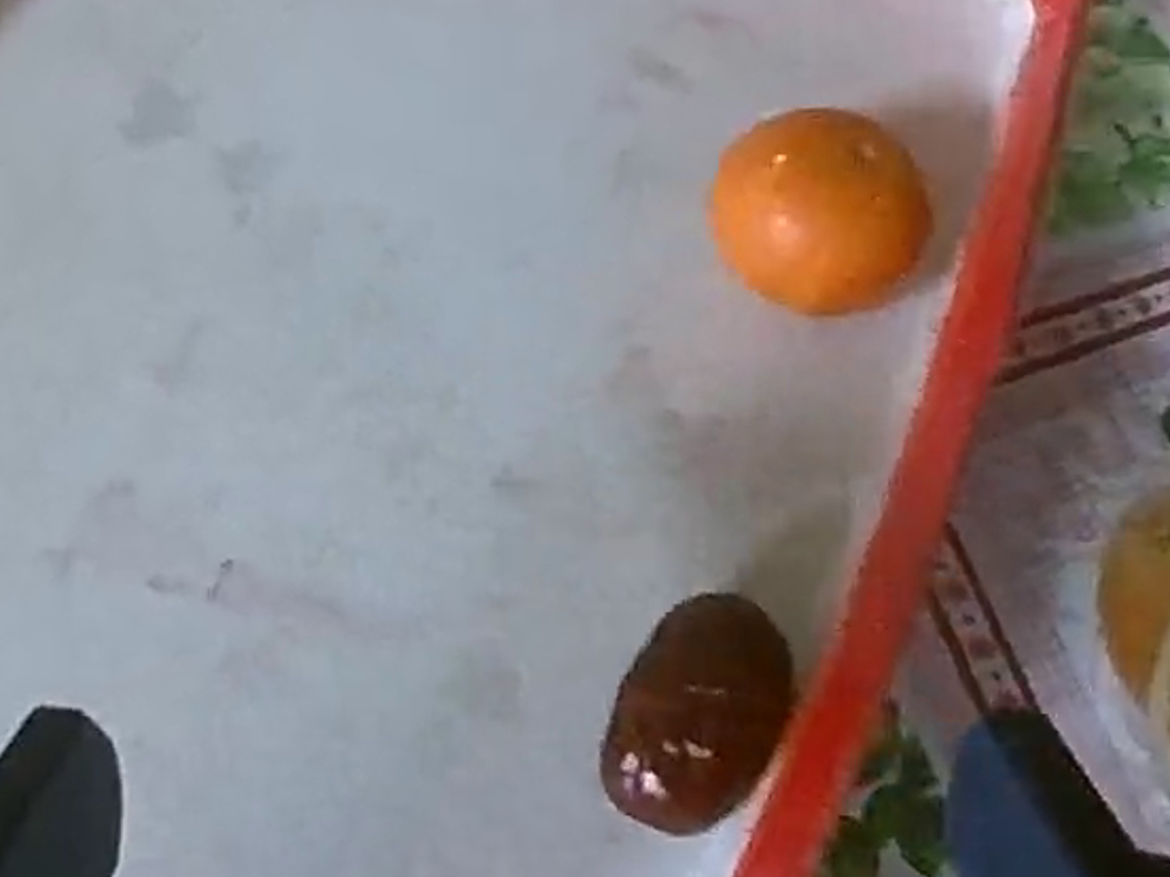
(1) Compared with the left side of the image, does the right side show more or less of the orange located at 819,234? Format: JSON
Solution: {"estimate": "more"}
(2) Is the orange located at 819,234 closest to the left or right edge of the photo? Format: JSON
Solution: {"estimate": "right"}
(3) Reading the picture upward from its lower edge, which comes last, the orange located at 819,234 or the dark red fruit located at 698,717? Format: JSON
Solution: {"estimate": "the orange"}
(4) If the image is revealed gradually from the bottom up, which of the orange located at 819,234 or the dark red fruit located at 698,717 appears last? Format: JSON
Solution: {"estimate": "the orange"}
